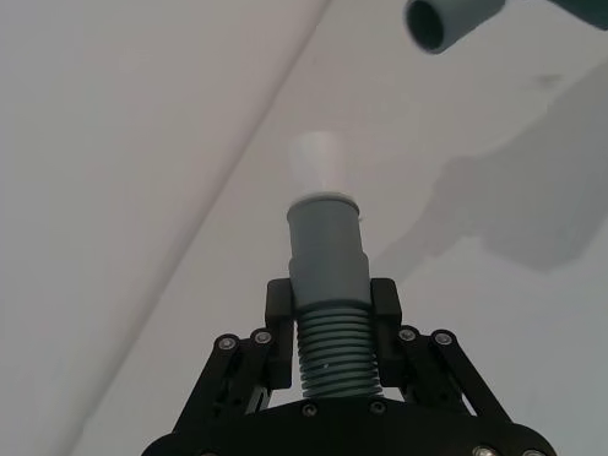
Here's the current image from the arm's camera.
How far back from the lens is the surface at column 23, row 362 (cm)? 33.5 cm
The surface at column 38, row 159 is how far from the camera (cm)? 35.3 cm
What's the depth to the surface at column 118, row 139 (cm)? 40.8 cm
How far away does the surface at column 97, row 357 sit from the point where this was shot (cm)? 37.4 cm
